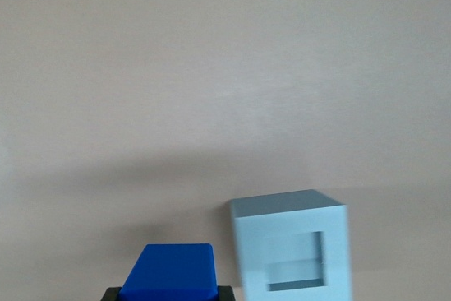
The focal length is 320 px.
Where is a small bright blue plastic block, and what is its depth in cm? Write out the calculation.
Position in the image: (291, 234)
Edges: (238, 257), (348, 245)
Size in the image = sqrt((348 - 238)^2 + (257 - 245)^2) = 111 px
Physical size: about 9.4 cm
Depth = focal length * physical size / size in the image = 320 * 9.4 / 111 = 27.1 cm
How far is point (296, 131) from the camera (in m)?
0.331
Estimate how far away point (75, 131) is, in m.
0.341
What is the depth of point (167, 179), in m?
0.345
